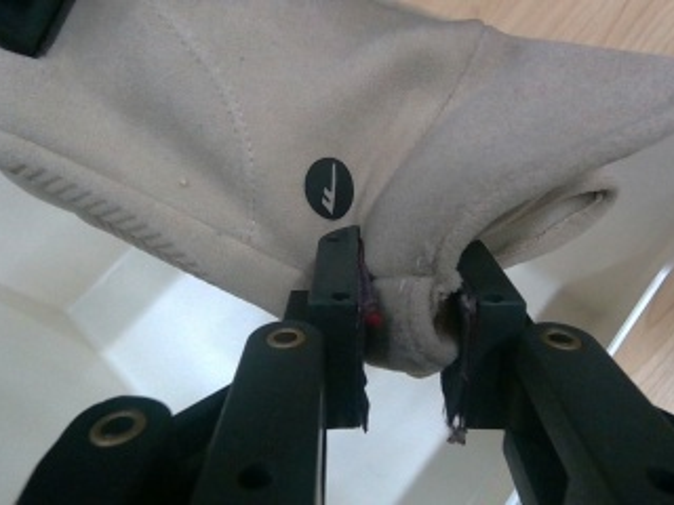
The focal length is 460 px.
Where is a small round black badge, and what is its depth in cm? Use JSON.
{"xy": [327, 182], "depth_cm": 11.2}
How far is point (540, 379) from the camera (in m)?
0.066
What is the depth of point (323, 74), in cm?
10.9
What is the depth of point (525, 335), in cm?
7.4
